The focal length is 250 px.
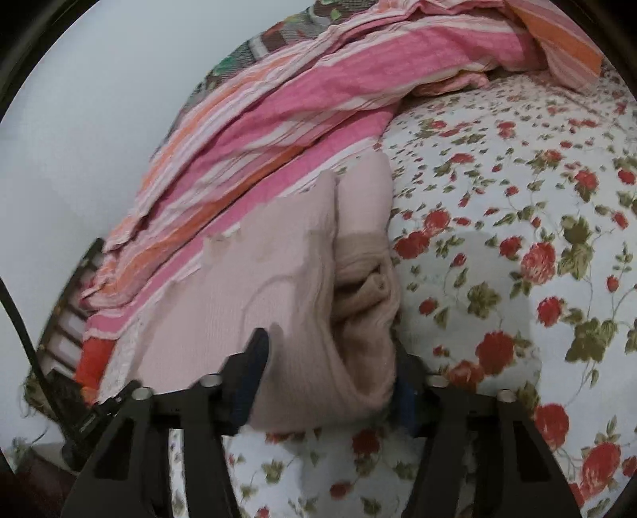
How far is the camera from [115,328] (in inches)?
25.32

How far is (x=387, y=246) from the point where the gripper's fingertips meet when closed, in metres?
0.06

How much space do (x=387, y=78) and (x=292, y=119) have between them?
0.476 feet

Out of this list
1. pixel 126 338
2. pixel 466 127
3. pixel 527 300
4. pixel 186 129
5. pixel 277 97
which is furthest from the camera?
pixel 126 338

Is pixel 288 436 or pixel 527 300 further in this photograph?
pixel 288 436

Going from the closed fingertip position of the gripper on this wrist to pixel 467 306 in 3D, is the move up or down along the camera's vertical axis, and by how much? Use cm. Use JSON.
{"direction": "up", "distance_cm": 2.1}

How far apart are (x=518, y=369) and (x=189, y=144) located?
478mm

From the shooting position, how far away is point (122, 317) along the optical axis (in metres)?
0.64

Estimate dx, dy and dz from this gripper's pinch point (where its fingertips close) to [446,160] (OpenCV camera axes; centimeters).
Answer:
(10.3, -13.0, 4.5)

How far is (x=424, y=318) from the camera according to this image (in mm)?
105

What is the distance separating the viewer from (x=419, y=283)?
0.12 metres

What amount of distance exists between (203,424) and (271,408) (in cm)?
5.4

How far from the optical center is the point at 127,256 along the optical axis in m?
0.52

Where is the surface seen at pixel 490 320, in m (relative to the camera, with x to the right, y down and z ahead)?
(0.070, 0.021, 0.084)

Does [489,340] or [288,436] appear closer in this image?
[489,340]

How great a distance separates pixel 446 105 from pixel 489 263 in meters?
0.28

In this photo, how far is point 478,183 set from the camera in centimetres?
13.6

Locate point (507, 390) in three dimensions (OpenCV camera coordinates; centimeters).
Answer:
(6.5, 4.2, 6.1)

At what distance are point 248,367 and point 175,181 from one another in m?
0.44

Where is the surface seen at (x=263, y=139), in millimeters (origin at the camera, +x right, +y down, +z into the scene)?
(-89, -197, 320)

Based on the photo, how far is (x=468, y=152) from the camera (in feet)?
0.53

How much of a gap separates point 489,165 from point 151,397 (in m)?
0.23

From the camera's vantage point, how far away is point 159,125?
1.811 ft

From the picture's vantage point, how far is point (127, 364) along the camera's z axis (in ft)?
1.28

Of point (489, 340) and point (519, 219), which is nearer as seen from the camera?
point (489, 340)

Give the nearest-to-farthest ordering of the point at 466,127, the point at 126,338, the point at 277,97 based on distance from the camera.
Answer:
1. the point at 466,127
2. the point at 277,97
3. the point at 126,338

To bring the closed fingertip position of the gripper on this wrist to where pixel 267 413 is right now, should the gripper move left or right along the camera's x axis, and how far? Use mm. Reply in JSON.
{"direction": "left", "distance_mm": 29}
